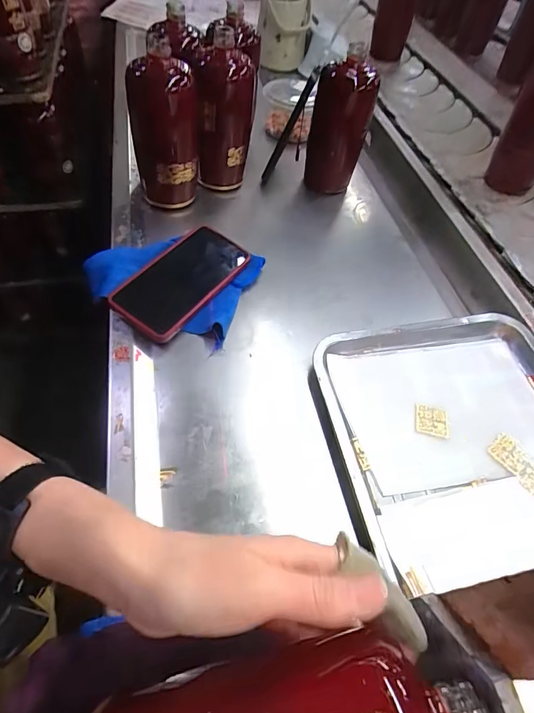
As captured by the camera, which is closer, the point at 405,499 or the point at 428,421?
the point at 405,499

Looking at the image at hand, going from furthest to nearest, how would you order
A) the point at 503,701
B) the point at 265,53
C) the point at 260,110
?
the point at 265,53 → the point at 260,110 → the point at 503,701

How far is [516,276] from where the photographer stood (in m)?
0.540

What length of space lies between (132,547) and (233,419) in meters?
0.198

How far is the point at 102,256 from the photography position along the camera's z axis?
473 millimetres

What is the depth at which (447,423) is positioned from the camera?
1.357 ft

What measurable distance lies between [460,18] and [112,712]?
60.93 inches

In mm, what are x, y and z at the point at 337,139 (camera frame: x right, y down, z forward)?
(112, -346, 654)

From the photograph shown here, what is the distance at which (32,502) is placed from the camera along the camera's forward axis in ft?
0.753

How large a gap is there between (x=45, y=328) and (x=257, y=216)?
781 mm

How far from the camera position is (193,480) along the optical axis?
0.359 metres

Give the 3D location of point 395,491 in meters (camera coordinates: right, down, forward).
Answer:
(0.117, 0.123, 0.372)

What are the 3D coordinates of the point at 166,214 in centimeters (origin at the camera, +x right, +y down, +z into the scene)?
(-14.5, -20.5, 59.0)

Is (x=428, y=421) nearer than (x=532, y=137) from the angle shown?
Yes

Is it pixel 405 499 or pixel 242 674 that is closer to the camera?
pixel 242 674

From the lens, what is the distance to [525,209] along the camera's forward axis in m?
0.652

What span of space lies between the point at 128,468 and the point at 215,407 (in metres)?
0.095

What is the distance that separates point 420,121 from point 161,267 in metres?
0.651

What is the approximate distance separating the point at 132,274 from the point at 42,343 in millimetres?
849

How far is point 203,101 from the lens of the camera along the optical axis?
1.816 feet

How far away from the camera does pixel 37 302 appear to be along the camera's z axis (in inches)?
42.43

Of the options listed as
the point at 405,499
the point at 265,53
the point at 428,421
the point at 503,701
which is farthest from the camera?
the point at 265,53

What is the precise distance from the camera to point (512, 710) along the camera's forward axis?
18.4cm
